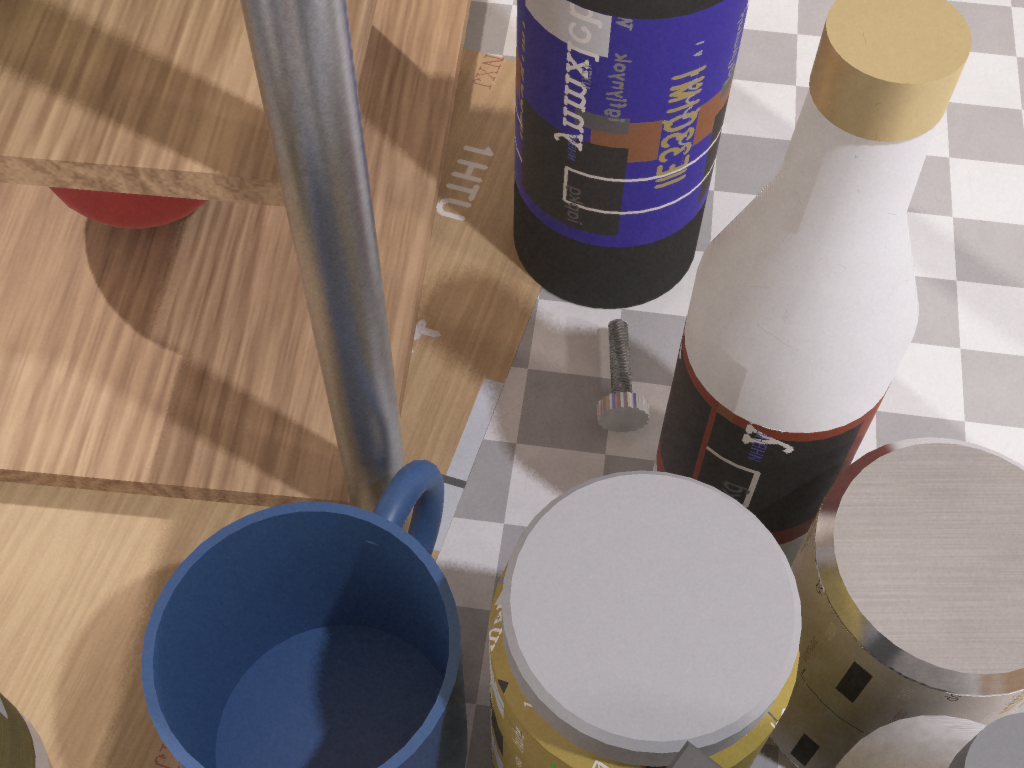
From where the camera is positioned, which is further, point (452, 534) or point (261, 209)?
point (261, 209)

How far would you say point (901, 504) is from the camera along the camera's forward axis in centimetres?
34.2

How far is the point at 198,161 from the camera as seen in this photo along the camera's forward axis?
307mm

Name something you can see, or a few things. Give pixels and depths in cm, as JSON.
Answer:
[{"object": "bolt", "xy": [621, 400], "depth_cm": 46.5}, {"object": "jar", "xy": [641, 629], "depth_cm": 29.5}]

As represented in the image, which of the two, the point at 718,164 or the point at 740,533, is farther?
the point at 718,164

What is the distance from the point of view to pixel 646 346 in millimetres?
500

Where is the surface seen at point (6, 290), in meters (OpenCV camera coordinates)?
(-0.197, -0.037, 0.498)

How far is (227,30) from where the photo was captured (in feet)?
1.085

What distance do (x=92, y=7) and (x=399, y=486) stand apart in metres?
0.156

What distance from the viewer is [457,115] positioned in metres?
0.563

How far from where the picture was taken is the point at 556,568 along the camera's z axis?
30.3 cm

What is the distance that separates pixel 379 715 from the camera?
0.417m

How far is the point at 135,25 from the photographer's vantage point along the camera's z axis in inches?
13.04

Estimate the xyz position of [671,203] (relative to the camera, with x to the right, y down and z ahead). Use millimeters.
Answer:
(58, -65, 460)

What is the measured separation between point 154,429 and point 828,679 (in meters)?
0.254

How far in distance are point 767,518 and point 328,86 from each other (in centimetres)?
20.2

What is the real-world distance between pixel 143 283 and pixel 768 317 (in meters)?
0.277

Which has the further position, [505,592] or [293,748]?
[293,748]
